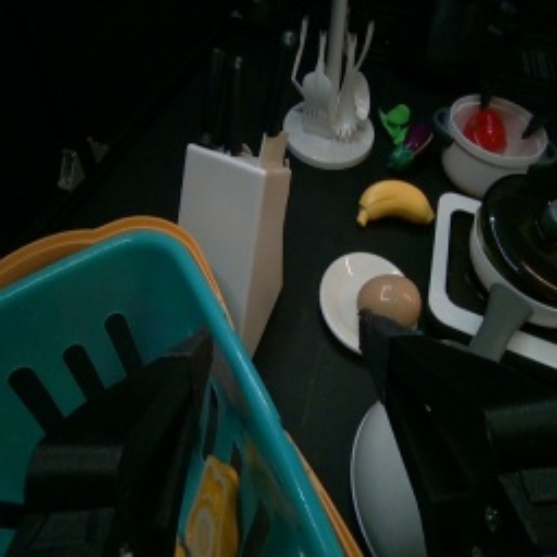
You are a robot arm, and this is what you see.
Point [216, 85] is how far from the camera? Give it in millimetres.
268mm
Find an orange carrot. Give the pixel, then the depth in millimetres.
not in view
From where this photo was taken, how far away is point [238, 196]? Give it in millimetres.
269mm
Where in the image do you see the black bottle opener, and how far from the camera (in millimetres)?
not in this picture
